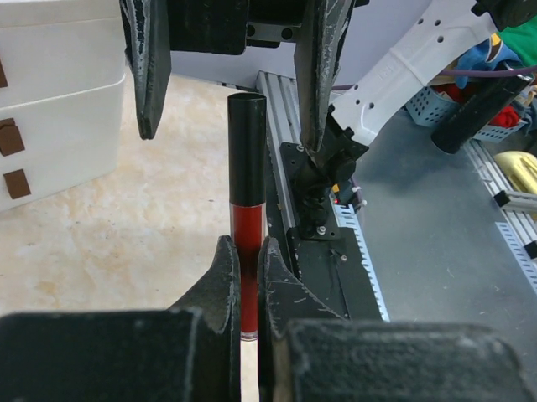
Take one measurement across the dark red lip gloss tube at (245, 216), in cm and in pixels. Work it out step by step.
True size ≈ 1.2 cm
Endpoints: (230, 216), (263, 217)
Size in the image = √((263 − 230)² + (217 − 216)²) = 33 px
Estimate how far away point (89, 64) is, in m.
0.356
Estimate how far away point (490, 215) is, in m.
0.745
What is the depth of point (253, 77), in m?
0.793
